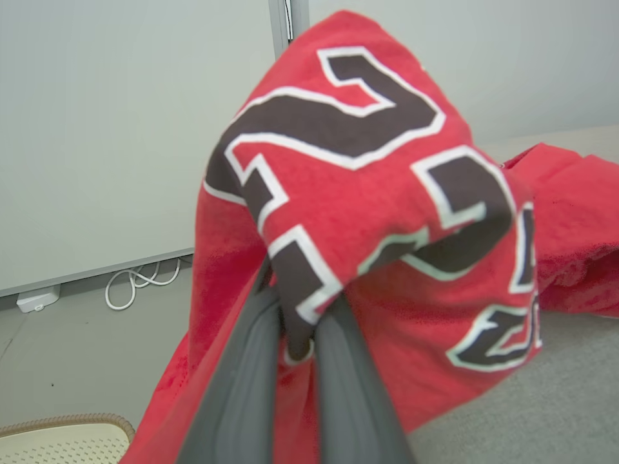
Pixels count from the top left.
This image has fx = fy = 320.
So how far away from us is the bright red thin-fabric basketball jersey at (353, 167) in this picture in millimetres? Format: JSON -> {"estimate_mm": 68}
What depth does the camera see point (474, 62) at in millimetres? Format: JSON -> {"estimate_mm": 756}
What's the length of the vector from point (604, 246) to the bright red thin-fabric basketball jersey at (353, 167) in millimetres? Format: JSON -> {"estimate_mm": 181}
